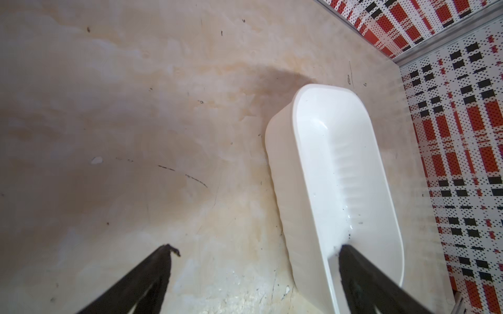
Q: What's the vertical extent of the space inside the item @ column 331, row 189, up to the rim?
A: around 6.2cm
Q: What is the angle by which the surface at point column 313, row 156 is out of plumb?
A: around 88 degrees
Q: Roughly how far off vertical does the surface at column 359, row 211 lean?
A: around 4 degrees
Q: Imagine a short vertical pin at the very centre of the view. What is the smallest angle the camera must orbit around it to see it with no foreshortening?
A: around 56 degrees
